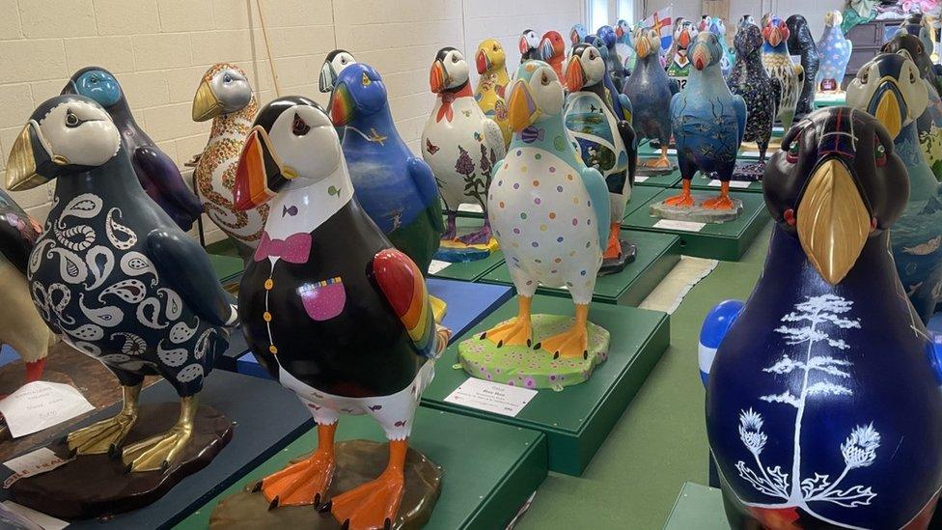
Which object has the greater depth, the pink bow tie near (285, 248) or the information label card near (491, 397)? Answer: The information label card.
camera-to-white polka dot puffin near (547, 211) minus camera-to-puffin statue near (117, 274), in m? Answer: 0.67 meters.
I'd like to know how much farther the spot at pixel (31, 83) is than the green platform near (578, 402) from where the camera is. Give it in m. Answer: 1.49 meters.
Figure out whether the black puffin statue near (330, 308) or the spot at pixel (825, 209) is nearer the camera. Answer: The spot at pixel (825, 209).
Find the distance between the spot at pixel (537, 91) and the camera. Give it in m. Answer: 4.37 meters.
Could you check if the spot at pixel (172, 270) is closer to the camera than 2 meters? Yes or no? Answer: No.
